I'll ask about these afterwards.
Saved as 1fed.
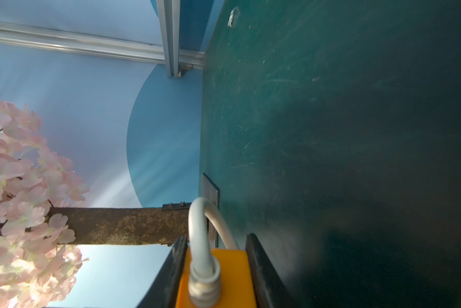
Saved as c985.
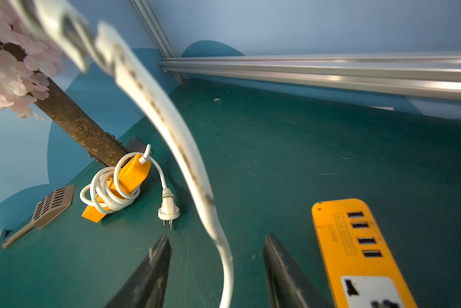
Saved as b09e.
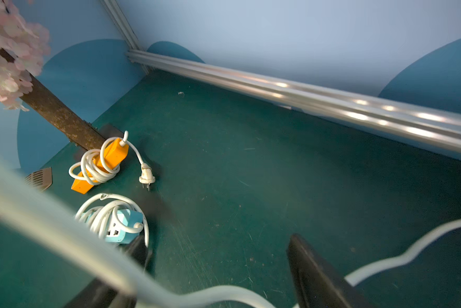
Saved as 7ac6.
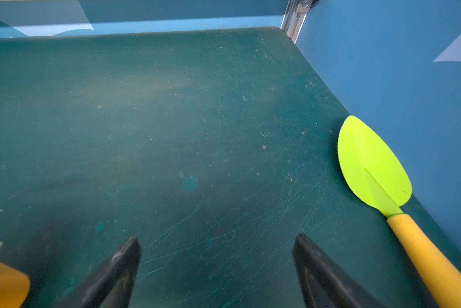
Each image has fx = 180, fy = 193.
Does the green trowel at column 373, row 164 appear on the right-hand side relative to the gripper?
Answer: yes
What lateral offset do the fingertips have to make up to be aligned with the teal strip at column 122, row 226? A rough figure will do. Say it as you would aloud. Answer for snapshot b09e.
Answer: six inches to the left
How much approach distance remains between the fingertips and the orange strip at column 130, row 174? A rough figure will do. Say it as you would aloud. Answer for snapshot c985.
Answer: eight inches
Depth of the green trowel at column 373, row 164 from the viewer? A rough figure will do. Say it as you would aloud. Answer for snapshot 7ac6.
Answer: eight inches
